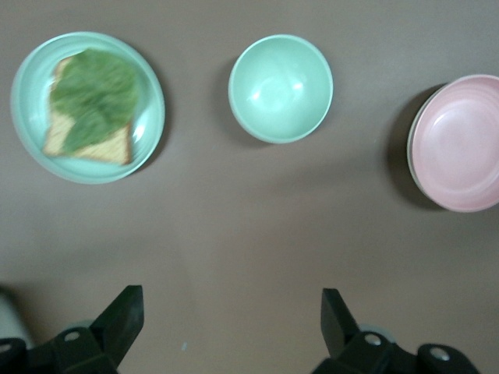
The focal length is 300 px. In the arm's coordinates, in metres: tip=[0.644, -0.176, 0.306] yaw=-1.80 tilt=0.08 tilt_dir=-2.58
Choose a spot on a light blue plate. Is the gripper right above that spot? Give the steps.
Light blue plate: at (33, 79)
Spot straight below the gripper: (233, 202)
Offset right in the picture ≈ -0.266 m
Offset up in the picture ≈ 0.182 m
Picture right, in the arm's axes = (cos(yaw), sin(yaw)) = (cos(-1.80), sin(-1.80)) = (-0.227, -0.974)
Picture up, in the arm's axes = (-sin(yaw), cos(yaw)) = (0.974, -0.227)
Move = offset right · picture right + offset up · picture up = -0.266 · (-0.227, -0.974) + 0.182 · (0.974, -0.227) = (0.238, 0.218) m
New position = tip + move = (0.644, -0.176) + (0.238, 0.218) = (0.882, 0.042) m
Distance to move = √(0.238² + 0.218²) = 0.323 m
Lined up (within 0.02 m)? 0.323 ≥ 0.02, so no
